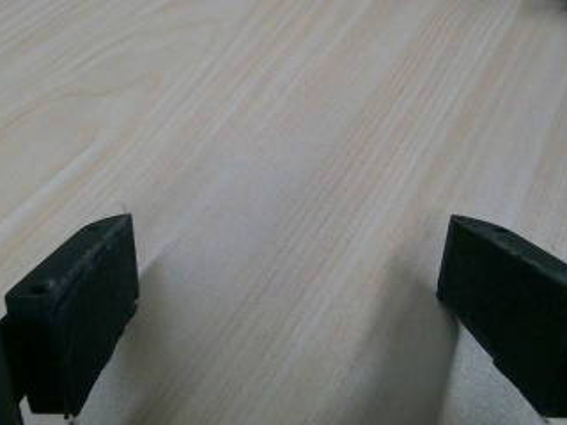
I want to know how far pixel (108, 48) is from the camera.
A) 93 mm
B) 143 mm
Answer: B
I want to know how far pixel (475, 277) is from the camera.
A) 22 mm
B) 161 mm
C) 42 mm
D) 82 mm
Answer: D
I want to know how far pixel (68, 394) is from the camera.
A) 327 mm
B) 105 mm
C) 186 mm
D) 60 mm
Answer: D
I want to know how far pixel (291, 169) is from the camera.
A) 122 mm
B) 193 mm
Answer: A
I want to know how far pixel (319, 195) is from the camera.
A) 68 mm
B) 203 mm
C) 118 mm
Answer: C
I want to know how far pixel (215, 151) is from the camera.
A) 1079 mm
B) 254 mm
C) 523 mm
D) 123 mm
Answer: D
